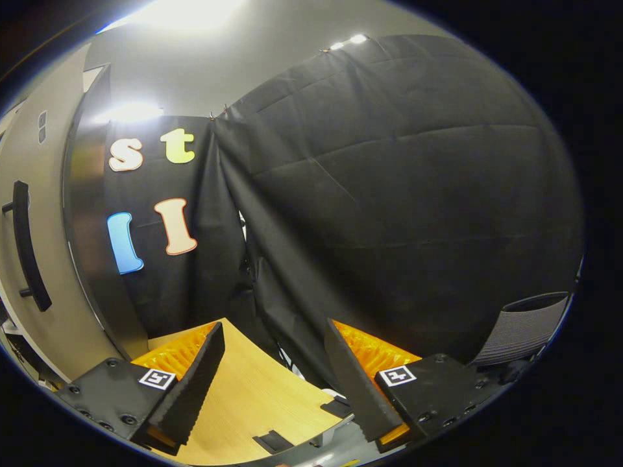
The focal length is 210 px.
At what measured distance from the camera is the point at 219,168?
1.02 m

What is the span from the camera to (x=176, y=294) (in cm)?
77.5

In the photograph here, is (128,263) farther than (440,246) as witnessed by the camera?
Yes

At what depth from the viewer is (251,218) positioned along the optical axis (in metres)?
0.93

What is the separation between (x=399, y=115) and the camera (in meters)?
0.46

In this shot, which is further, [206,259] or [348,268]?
[206,259]

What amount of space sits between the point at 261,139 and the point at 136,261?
2.628 ft

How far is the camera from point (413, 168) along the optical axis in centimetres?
48.6

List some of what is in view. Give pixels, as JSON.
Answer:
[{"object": "dark bar handle", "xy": [26, 253]}]

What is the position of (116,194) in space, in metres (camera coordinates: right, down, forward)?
(-0.837, -0.207, 0.588)

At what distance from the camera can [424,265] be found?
51.4 centimetres

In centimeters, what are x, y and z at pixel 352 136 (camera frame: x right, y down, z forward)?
(13.7, -33.3, 56.5)

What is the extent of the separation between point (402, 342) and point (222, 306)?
2.827 feet

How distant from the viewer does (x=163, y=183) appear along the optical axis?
2.638ft

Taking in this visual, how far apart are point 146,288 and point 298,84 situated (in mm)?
1185

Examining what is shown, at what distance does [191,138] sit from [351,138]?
94.6 cm

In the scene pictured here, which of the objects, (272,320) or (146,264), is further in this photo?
(272,320)

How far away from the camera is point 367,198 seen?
1.910ft
